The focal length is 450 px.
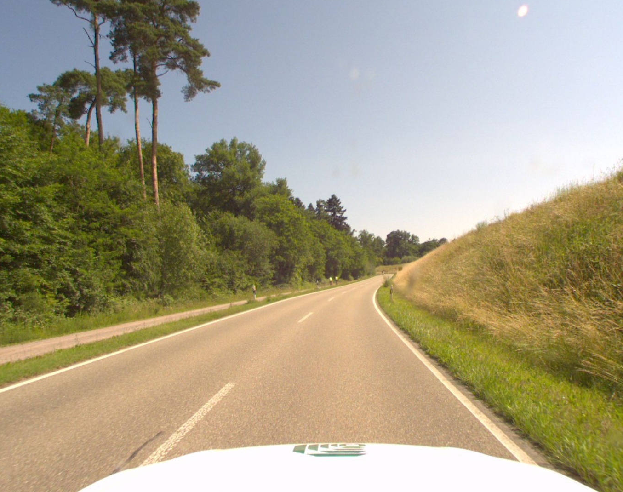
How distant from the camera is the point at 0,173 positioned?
753 inches

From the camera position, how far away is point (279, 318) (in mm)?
16198

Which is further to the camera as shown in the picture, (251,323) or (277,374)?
(251,323)

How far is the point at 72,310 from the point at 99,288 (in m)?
1.44

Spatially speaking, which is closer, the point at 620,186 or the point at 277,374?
the point at 277,374

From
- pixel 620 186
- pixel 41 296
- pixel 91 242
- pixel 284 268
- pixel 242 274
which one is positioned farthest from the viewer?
pixel 284 268

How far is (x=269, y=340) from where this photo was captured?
34.5ft

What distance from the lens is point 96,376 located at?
695cm

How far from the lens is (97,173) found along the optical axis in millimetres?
23691

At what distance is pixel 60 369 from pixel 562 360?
8.42 meters

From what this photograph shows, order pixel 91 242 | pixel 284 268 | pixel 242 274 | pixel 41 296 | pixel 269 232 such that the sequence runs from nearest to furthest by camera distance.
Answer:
pixel 41 296
pixel 91 242
pixel 242 274
pixel 269 232
pixel 284 268

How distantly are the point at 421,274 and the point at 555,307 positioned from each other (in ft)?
81.7

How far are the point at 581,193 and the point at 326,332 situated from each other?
11.3 metres

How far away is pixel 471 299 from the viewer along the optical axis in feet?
49.6

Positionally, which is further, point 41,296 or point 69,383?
point 41,296

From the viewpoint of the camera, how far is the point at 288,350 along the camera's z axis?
9.05 metres

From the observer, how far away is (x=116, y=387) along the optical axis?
6.16 m

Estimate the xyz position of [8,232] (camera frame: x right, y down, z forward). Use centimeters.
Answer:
(-1232, -48, 1860)

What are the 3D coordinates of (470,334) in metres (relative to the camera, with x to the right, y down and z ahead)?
(3.99, 2.19, 10.95)

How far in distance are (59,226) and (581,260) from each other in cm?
2027

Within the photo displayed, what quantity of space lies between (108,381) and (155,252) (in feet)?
86.9

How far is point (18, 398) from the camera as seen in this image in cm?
563

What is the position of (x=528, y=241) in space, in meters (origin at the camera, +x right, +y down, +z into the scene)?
(7.96, -0.13, 16.15)
